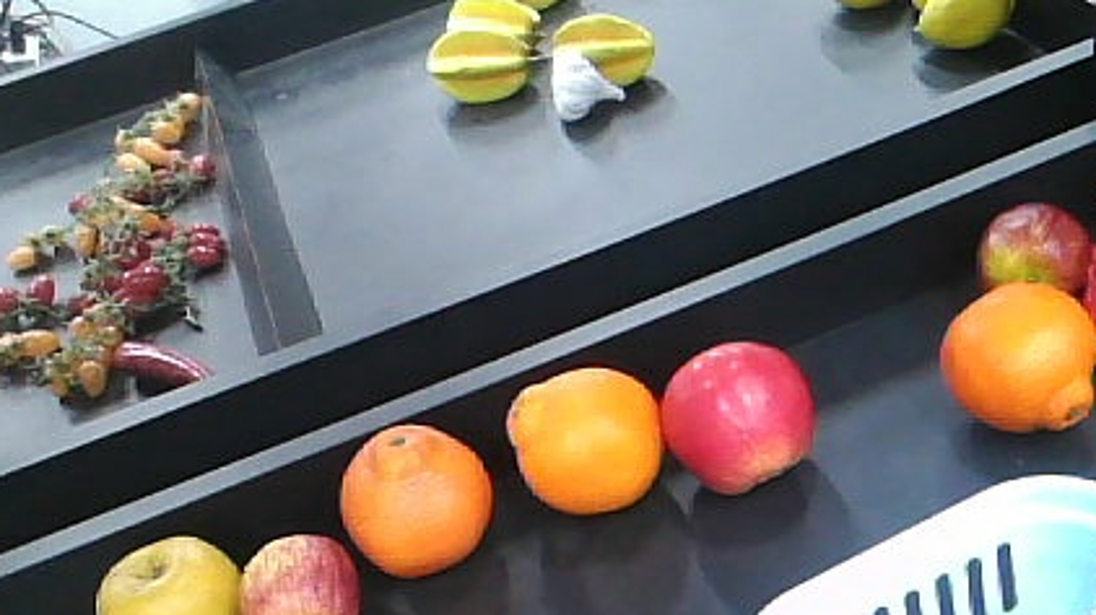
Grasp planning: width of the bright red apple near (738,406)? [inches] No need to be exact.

4 inches.

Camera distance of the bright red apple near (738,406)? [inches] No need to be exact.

30 inches.

